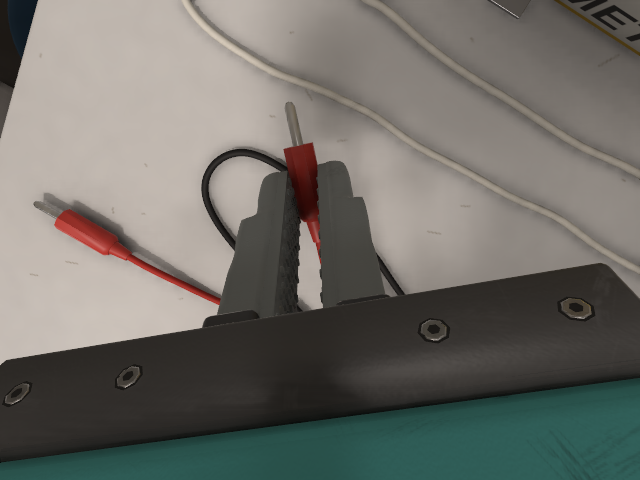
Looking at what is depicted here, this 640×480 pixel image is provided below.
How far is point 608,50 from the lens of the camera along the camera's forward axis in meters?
0.169

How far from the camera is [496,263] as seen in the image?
0.200m

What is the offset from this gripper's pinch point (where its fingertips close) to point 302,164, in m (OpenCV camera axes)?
(-0.002, -0.008, -0.009)

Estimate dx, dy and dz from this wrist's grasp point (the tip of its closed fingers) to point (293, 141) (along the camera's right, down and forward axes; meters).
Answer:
(-0.005, -0.017, -0.007)

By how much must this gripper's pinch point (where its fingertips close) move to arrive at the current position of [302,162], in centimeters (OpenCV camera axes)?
(-0.2, -0.9, -0.9)

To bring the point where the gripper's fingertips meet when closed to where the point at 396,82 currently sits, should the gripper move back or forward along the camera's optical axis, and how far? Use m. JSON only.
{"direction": "forward", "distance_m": 0.026}

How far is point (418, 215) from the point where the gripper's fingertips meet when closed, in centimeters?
7.0

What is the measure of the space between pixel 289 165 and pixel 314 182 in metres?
0.011

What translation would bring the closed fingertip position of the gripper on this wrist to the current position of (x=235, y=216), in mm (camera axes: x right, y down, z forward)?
(-39, 8, 50)

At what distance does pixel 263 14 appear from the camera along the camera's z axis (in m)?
0.173

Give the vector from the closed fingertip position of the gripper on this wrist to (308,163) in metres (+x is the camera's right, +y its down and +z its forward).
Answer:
(0.000, -0.008, -0.009)

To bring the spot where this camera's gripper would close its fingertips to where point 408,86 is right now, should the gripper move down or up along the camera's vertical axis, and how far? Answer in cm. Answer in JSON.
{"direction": "up", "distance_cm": 5.1}

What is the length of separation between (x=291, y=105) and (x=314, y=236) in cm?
5.0

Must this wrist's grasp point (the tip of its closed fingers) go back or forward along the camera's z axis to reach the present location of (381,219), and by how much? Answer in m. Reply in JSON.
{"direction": "forward", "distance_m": 0.045}

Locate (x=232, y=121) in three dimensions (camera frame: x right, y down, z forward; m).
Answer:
(-0.042, -0.057, 0.187)

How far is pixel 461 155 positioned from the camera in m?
0.185

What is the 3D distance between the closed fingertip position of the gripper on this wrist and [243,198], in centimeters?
5.8

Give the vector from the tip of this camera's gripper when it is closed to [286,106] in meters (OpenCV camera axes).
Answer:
(-0.008, -0.029, -0.011)

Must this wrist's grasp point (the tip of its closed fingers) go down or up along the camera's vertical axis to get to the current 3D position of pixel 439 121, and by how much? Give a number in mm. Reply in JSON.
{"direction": "up", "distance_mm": 36}
